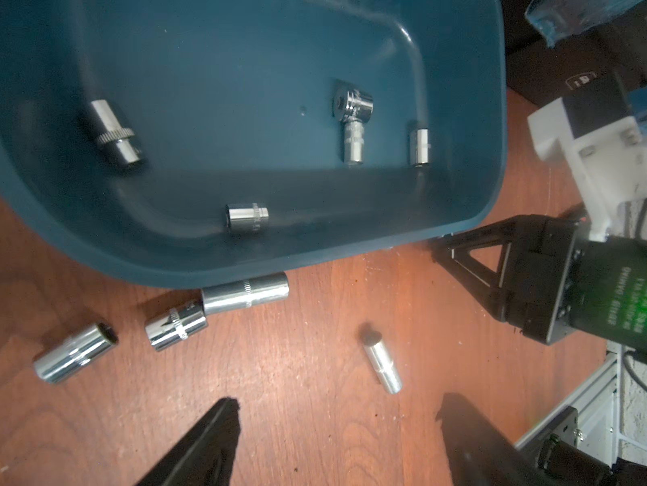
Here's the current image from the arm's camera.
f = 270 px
remaining TCP advance to the stubby chrome socket seen at (352, 103)? Give it in centimeters.
13.7 cm
remaining TCP advance to the slim chrome socket seen at (96, 339)? Give it in centimeters.
2.9 cm
Which direction, left or right, aligns the end effector with the slim chrome socket seen at (96, 339)?
left
